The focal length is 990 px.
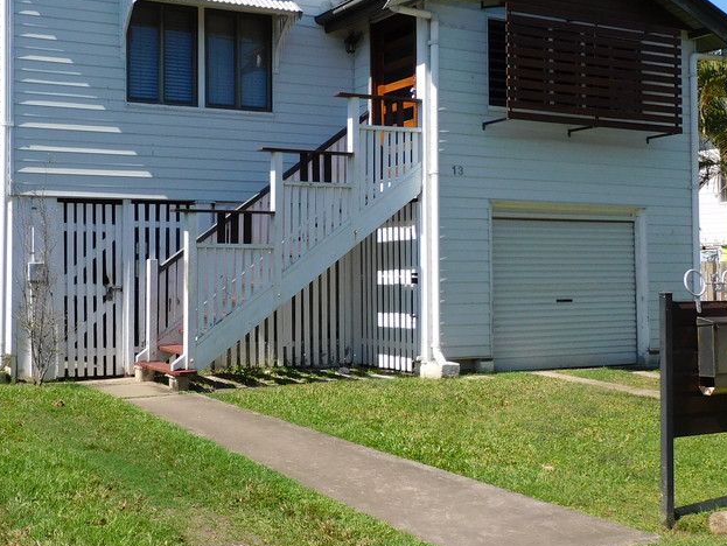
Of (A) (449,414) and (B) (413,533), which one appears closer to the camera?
(B) (413,533)

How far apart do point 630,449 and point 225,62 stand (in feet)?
29.0

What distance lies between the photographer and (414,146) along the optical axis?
1414 centimetres

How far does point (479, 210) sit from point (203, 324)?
15.2 ft

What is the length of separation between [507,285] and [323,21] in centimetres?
495

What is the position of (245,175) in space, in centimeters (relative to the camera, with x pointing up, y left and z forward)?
(146, 176, 1462)

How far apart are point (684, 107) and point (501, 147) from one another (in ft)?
13.0

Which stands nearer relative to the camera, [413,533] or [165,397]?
[413,533]

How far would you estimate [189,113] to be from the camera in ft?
46.6

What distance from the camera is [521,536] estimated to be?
19.5ft

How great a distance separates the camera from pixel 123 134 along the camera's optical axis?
538 inches

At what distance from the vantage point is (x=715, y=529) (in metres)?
6.05

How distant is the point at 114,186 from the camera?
13.6 metres

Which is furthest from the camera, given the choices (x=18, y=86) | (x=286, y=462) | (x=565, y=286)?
(x=565, y=286)

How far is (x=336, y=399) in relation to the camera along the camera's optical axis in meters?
11.1

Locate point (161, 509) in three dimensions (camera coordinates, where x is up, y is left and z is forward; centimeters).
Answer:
(-149, 127, 615)

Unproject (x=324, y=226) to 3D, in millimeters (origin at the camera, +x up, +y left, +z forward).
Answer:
(623, 527, 13252)

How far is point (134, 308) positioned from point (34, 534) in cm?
761

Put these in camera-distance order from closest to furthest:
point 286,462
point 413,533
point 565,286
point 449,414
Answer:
point 413,533
point 286,462
point 449,414
point 565,286

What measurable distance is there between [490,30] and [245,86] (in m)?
3.73

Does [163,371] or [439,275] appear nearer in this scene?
[163,371]

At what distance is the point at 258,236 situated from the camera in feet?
44.0

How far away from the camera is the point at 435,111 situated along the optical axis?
554 inches
